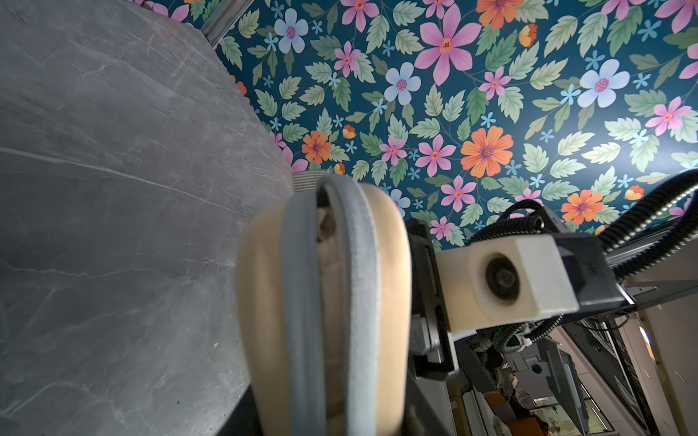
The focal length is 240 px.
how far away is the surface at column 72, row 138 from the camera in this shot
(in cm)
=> 25.6
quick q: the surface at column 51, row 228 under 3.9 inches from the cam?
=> no
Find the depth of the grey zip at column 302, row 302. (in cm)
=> 5.6
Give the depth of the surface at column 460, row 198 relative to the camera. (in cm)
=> 69.6
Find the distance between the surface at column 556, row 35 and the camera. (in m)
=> 0.518
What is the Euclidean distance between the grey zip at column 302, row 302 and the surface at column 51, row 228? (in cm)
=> 28.7
